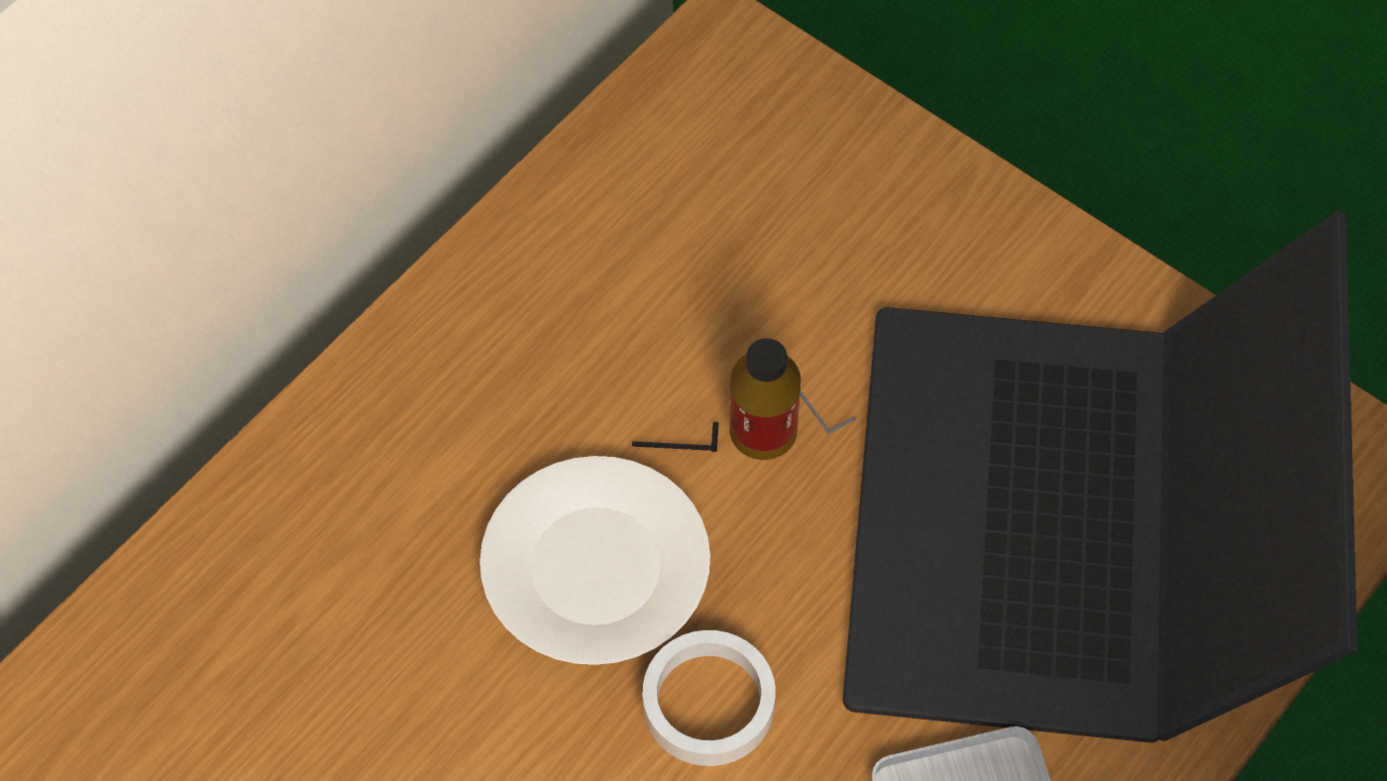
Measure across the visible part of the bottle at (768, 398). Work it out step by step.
True span ≈ 5.1 cm
Endpoints: (731, 398), (799, 399)
Span in pixels = √((799 − 731)² + (399 − 398)²) = 68 px
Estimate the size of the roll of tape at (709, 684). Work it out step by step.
True span ≈ 10.1 cm
Endpoints: (709, 630), (709, 765)
Span in pixels = 765 − 630 = 135 px
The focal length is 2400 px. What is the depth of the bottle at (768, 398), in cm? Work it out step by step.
Distance from the camera = focal length × true span / span in pixels = 2400 × 5.1 / 68 = 180.0 cm
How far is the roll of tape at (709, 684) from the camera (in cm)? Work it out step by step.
Distance from the camera = focal length × true span / span in pixels = 2400 × 10.1 / 135 = 179.6 cm
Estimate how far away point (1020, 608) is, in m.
1.783
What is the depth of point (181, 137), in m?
1.680
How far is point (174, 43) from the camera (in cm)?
160.8
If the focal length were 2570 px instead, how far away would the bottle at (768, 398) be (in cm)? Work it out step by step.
Distance from the camera = focal length × true span / span in pixels = 2570 × 5.1 / 68 = 192.7 cm
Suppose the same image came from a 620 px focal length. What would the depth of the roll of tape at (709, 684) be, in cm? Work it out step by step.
Distance from the camera = focal length × true span / span in pixels = 620 × 10.1 / 135 = 46.4 cm
